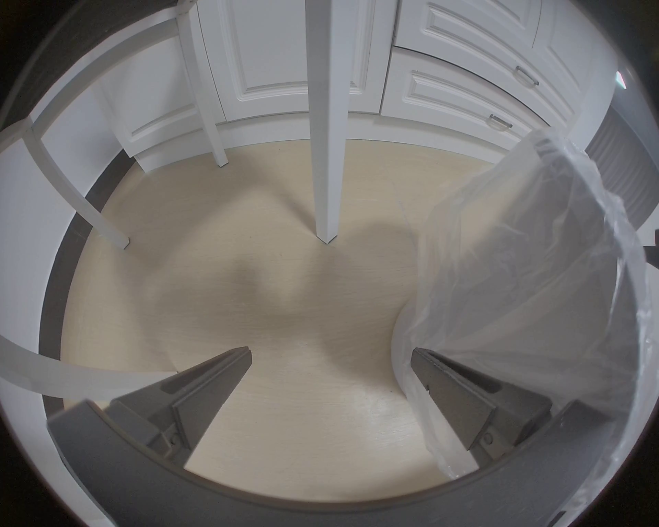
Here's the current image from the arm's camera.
At what distance from the camera does the spot at pixel (420, 166) appear? I need it in centimeters. Tell me briefly. I'd estimate 40.4 cm.
Would you say the spot at pixel (216, 369) sits under 3 cm away from the camera? Write 1 for yes and 0 for no. 0
What's the distance to the spot at pixel (423, 183) from the camera position? I need it in centimeters. Tell me briefly. Looks like 37.3 cm.
If you measured straight from the spot at pixel (484, 211) to the spot at pixel (420, 166) with a ruler, what would you get? I need it in centimeters. Tell me briefly. My estimate is 20.3 cm.
Between the spot at pixel (484, 211) and the spot at pixel (326, 191), which is at greater depth? Tell me briefly. The spot at pixel (484, 211) is deeper.
Next: the spot at pixel (313, 220) or the spot at pixel (285, 368), which is closer to the camera? Tell me briefly. The spot at pixel (285, 368), I think.
